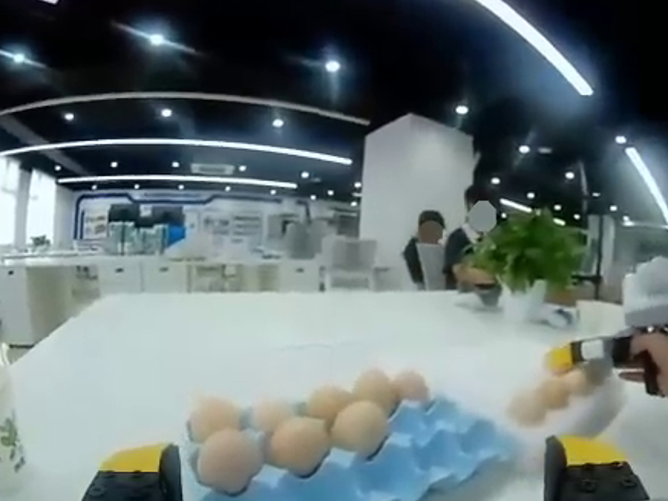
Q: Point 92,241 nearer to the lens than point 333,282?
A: nope
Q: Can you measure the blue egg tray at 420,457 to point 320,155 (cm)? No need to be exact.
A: 560
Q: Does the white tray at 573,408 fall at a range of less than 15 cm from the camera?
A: nope
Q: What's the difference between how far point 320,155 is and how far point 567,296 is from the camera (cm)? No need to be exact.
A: 468
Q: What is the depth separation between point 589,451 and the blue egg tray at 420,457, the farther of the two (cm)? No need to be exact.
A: 12
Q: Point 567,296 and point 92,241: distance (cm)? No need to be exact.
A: 657
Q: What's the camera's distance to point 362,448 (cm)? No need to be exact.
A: 19
